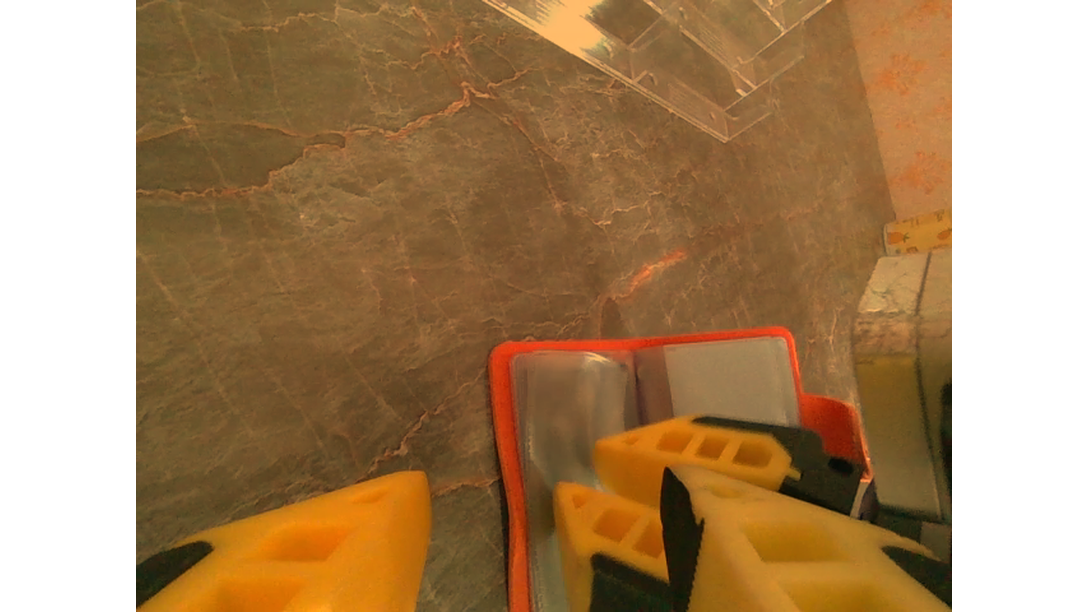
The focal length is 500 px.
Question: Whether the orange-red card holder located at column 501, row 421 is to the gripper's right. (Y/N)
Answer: N

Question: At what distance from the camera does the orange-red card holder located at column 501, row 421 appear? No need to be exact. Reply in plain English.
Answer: The orange-red card holder located at column 501, row 421 sits about 16 cm away.

